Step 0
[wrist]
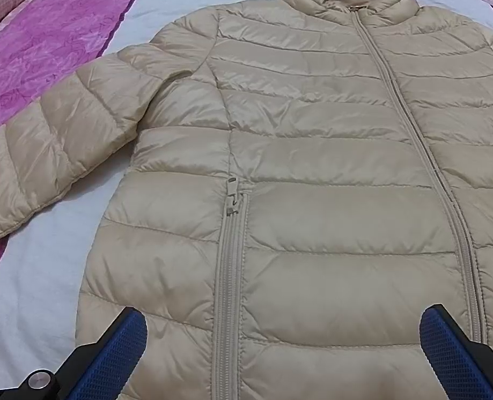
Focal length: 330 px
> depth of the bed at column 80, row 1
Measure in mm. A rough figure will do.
537 millimetres.
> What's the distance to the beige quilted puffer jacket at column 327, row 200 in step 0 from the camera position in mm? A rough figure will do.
181 millimetres.
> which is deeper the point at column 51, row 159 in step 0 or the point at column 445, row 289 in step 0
The point at column 51, row 159 in step 0.
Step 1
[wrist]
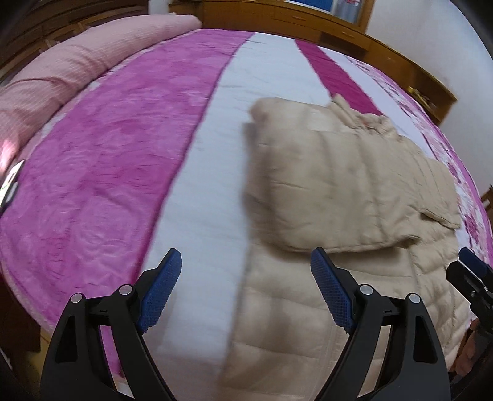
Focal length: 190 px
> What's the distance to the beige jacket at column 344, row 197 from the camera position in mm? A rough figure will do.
153 millimetres.
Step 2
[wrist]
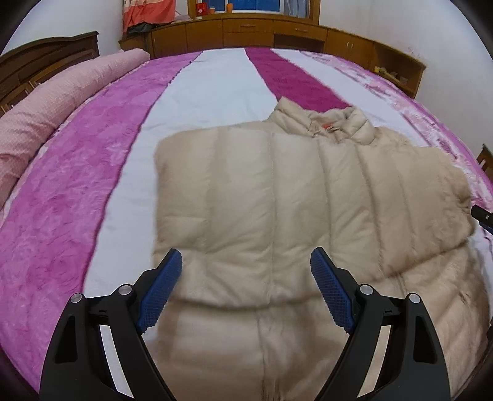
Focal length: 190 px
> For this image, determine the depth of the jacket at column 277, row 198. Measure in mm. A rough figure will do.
144 millimetres.
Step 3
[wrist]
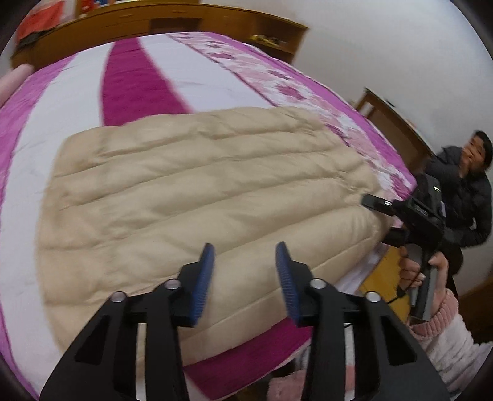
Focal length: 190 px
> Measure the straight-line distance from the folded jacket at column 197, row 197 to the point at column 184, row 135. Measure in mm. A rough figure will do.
92 millimetres.
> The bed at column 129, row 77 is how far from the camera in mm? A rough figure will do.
364 millimetres.
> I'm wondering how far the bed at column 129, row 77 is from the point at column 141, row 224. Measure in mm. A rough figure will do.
474 millimetres.
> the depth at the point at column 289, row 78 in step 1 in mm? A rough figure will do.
422 millimetres.
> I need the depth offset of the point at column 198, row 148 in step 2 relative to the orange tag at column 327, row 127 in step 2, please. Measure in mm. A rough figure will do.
-107 millimetres.
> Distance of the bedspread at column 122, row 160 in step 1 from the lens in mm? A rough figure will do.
226 millimetres.
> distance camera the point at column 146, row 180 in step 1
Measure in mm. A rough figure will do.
212 millimetres.
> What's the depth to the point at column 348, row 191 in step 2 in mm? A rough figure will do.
153 millimetres.
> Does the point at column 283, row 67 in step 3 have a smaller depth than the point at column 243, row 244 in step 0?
No.
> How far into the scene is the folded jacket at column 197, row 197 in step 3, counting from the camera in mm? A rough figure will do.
170 millimetres.
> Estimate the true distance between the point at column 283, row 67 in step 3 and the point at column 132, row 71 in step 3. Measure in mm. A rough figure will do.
618 millimetres.
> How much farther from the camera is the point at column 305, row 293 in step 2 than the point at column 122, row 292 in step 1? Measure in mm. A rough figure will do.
57 millimetres.
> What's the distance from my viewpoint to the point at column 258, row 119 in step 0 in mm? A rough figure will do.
235 millimetres.
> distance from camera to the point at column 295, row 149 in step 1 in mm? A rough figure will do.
161 millimetres.
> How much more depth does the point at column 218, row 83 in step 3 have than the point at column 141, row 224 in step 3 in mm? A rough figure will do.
263 millimetres.
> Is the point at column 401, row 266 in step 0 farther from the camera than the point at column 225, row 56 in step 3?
No.
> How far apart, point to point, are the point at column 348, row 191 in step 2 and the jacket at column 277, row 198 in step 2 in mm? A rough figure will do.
68 millimetres.
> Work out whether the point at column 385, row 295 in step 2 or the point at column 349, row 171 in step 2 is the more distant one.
The point at column 349, row 171 in step 2.
